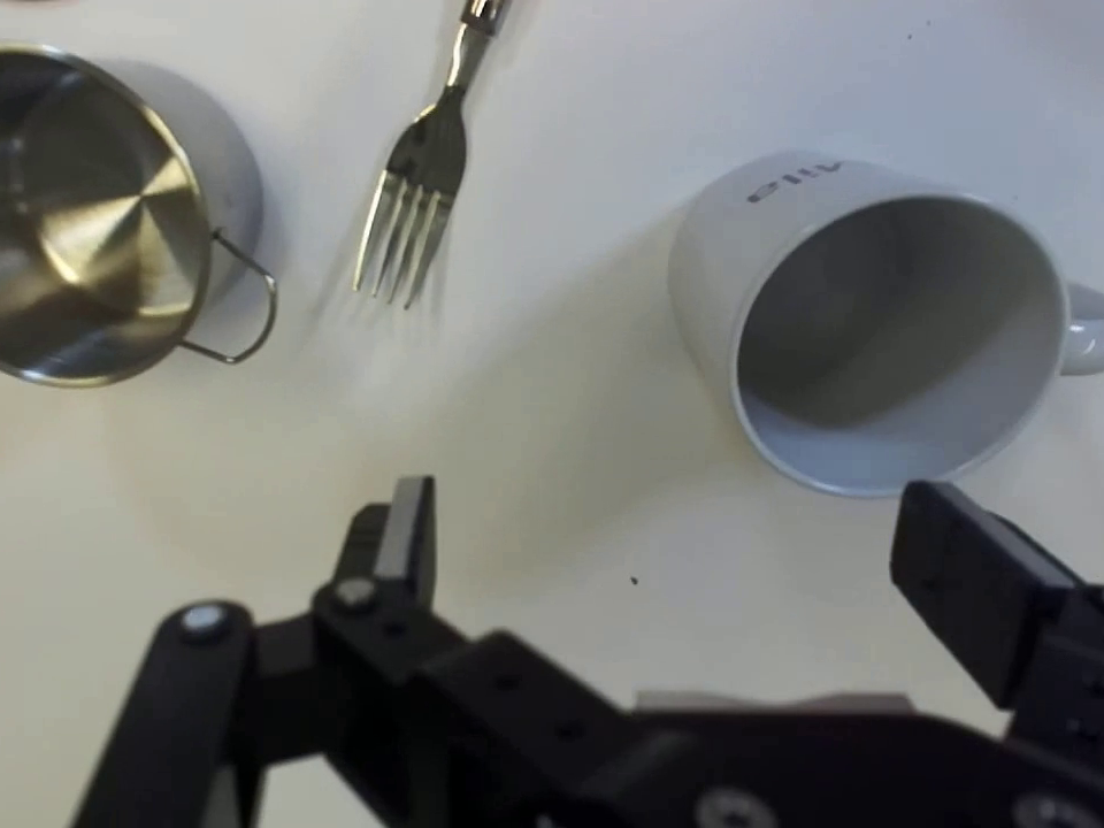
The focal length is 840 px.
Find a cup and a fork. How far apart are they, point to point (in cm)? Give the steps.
Cup: at (883, 317), depth ≈ 28.5 cm
Fork: at (423, 174), depth ≈ 29.2 cm
Gap in the image plane ≈ 16.4 cm
Depth gap = 29.2 − 28.5 = 0.7 cm
Total distance = √(gap in the image plane² + depth gap²) = √(16.4² + 0.7²) = 16.4 cm
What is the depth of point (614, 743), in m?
0.083
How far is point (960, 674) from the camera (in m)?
0.356
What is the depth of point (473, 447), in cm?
33.1
